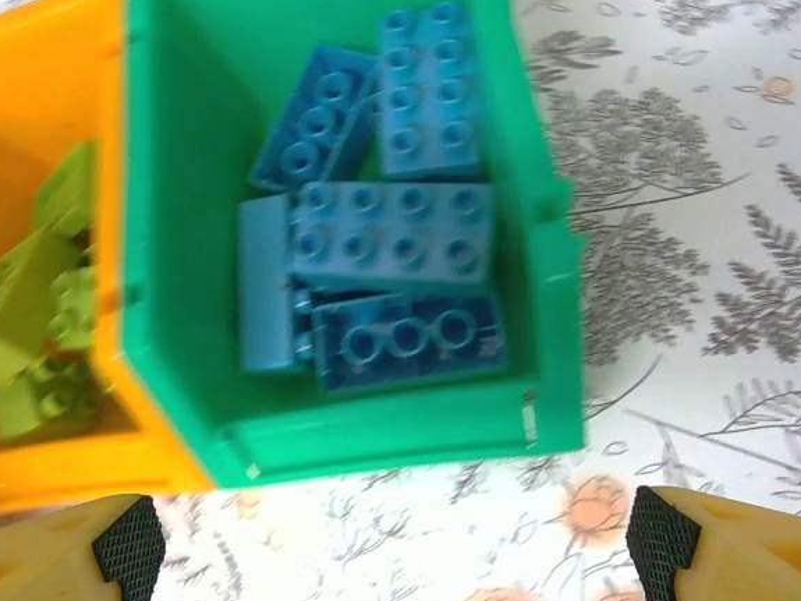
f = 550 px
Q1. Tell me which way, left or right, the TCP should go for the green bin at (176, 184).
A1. Hmm, left.

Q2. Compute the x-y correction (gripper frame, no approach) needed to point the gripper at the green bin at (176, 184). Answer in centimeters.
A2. Go 6.7 centimeters to the left and 3.5 centimeters up.

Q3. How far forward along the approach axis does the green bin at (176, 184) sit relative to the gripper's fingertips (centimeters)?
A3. 10.2 centimeters from the fingertips.

